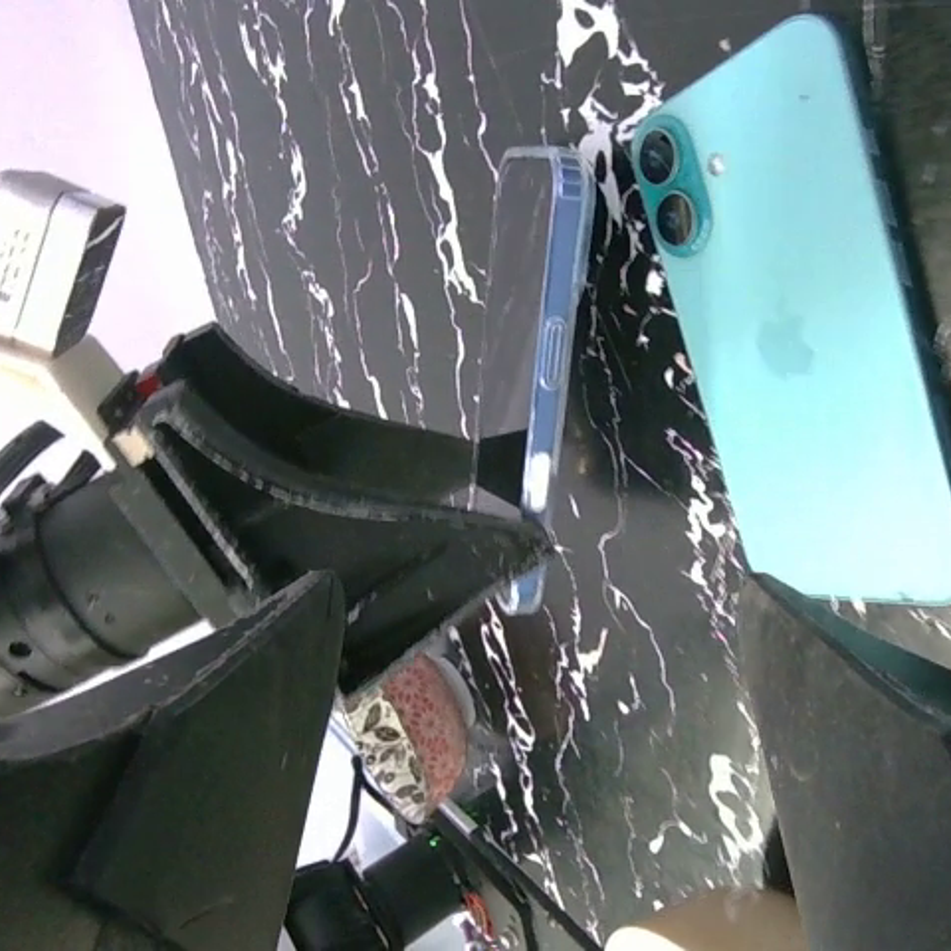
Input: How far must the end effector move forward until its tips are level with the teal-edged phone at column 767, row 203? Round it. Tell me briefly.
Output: 0.10 metres in the pointing direction.
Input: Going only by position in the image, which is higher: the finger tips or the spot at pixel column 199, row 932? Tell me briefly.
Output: In the image, the finger tips appear higher than the spot at pixel column 199, row 932.
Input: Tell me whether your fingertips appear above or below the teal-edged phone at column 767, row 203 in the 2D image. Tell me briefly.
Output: In the 2D image, the fingertips are below the teal-edged phone at column 767, row 203.
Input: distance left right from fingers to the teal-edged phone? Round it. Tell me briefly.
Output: Should be 0.06 metres to the right.
